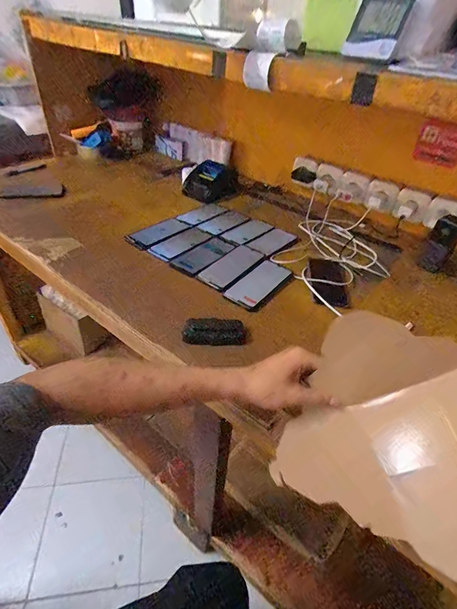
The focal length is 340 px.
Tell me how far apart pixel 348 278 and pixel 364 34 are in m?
0.46

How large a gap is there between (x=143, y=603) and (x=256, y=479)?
442mm

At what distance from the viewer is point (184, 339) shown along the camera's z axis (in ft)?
1.95

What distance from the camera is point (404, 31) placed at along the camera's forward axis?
1.915 feet

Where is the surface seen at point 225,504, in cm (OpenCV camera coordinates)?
(-0.8, 56.0, 94.8)

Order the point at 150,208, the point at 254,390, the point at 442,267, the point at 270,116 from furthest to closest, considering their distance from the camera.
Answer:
1. the point at 150,208
2. the point at 270,116
3. the point at 442,267
4. the point at 254,390

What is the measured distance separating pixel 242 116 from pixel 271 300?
31.23 inches

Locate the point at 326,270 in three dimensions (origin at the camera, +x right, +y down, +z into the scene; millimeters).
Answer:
(228, -78, 786)

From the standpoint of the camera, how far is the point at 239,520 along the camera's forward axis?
94.3 centimetres

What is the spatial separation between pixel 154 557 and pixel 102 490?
0.919 feet

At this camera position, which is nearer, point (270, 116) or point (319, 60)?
point (319, 60)

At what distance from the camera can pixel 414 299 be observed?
74.9 centimetres

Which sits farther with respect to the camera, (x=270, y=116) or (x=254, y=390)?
(x=270, y=116)

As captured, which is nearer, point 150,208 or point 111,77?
point 111,77

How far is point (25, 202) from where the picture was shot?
1.00 meters

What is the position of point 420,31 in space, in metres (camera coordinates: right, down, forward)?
(0.335, -0.476, 0.590)

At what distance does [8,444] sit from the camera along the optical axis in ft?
1.10

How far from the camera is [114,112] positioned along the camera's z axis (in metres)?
1.15

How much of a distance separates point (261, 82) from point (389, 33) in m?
0.23

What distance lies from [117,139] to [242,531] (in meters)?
1.38

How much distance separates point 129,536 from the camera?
3.318 ft

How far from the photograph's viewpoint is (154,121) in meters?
1.24

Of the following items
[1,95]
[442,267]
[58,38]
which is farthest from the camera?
[1,95]
